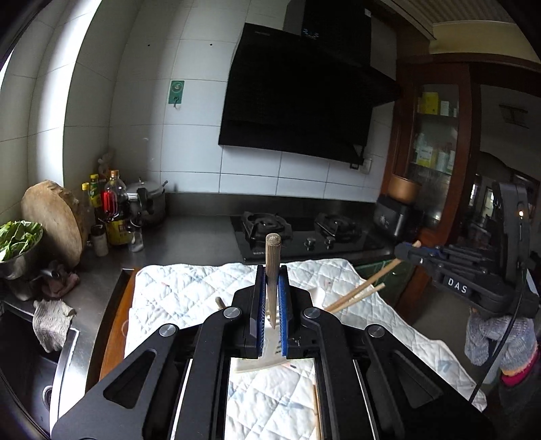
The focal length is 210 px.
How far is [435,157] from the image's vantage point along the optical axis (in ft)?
3.39

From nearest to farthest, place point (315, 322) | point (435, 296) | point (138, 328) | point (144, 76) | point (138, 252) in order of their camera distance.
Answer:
1. point (315, 322)
2. point (138, 328)
3. point (138, 252)
4. point (144, 76)
5. point (435, 296)

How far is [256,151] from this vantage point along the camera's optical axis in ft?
3.55

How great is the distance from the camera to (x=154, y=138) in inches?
34.80

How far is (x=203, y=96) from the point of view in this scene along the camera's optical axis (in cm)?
88.2

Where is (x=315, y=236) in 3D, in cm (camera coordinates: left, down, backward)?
(-21.5, 9.0, -103.7)

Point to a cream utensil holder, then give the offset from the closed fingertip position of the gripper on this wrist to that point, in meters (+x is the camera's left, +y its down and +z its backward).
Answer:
(257, 364), offset (0.029, 0.237, -0.190)

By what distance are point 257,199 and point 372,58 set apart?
4.325 feet

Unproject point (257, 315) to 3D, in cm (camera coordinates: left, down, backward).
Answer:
(0.6, 3.9, -7.7)

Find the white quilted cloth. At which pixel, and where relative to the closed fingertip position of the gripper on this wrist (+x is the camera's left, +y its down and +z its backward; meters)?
[189, 291], offset (0.224, 0.161, -0.378)

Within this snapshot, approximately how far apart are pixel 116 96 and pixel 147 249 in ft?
2.72

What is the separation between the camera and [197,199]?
105.2 cm

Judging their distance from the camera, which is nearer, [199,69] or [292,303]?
[292,303]

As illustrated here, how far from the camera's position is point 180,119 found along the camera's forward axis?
89.2cm

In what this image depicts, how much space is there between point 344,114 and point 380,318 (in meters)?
1.05

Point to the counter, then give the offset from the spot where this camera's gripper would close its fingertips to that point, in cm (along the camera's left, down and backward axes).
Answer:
(189, 237), offset (35.1, 4.4, -70.2)

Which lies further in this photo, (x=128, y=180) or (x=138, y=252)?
(x=128, y=180)

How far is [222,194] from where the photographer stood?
109.0cm

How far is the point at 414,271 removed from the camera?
1.11 m

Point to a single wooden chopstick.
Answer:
[272,264]

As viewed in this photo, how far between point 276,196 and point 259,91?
1.927 ft
